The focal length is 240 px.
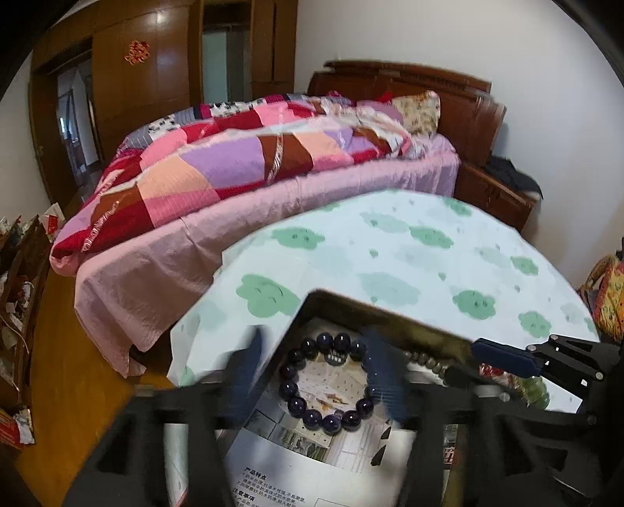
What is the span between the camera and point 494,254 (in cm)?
29.8

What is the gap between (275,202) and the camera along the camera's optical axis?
0.701 metres

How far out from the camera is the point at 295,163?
74.5cm

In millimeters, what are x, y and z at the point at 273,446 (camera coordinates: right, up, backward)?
(-28, -120, -129)

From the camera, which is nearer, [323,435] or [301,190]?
[323,435]

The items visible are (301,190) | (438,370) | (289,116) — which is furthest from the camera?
(289,116)

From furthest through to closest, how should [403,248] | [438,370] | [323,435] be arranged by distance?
[403,248] > [438,370] > [323,435]

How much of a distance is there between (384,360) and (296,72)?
3.681 meters

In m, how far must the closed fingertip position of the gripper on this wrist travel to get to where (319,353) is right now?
0.070

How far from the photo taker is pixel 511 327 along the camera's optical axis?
0.209 m

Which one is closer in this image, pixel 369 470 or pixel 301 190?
pixel 369 470

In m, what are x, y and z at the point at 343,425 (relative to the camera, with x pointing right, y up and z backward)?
(0.020, -0.109, -0.141)

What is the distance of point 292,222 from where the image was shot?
1.055ft

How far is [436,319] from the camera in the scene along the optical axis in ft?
0.728

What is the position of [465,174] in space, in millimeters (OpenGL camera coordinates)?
(923, 577, -1181)

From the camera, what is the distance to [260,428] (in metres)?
0.137

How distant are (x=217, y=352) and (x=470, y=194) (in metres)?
1.548

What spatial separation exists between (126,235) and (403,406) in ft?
2.311

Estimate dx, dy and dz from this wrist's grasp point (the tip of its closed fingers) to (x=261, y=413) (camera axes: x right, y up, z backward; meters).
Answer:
(-0.038, -0.068, -0.015)

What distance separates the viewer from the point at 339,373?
177 millimetres

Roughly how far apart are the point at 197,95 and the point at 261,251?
9.425ft

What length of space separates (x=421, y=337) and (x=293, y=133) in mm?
872

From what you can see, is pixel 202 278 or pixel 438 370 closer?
pixel 438 370

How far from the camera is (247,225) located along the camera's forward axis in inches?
26.19

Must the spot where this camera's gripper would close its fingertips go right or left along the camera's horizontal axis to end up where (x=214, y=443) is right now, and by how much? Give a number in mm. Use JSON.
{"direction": "left", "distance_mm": 26}

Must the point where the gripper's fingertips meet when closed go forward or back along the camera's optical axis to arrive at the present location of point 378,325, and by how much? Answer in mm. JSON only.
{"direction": "forward", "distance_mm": 55}

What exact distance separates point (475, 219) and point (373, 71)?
6.712 feet
